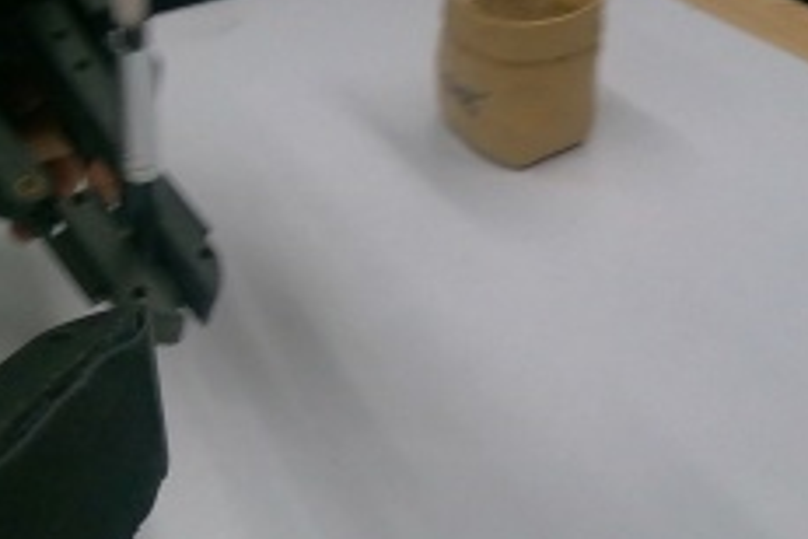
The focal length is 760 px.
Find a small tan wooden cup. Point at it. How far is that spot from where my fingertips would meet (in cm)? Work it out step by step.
Where the fingertips would meet: pixel (510, 324), depth: about 11.2 cm
Small tan wooden cup: pixel (519, 26), depth: about 32.3 cm
Forward = object depth - fingertip depth = 32.3 - 11.2 = 21.1 cm
Right of the fingertips: about 2.1 cm
Down from the fingertips: about -11.4 cm
Straight-line distance = sqrt(forward^2 + right^2 + down^2) = sqrt(21.1^2 + 2.1^2 + (-11.4)^2) = 24.1 cm
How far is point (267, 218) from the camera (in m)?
0.353
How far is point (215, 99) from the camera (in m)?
0.431
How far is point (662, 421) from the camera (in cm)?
26.6
